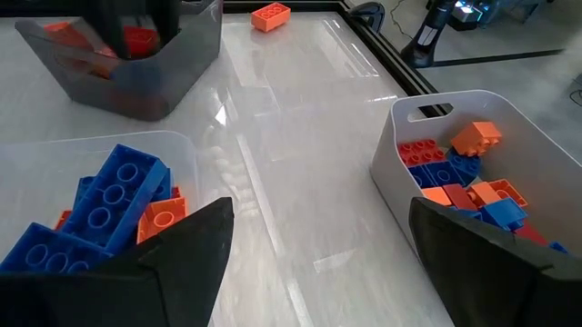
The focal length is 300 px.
<question>Quick one: tapping the blue block @ (102, 222) to move it nearer the orange block @ (479, 135). left or right side, as seen in the image?</question>
<answer>left</answer>
<question>To slide the blue block @ (102, 222) horizontally in the image until it touches the red block @ (459, 198), which way does the blue block @ (102, 222) move, left or right?</question>
<answer>right</answer>
<question>To push the red block @ (459, 198) off the nearer of the photo's left and right edges, which side of it do I poke, right or left?</question>
<answer>left</answer>
<question>If the wrist turned the camera away from the white plastic tray @ (528, 160), would it be turning left or right?</question>
<answer>left</answer>
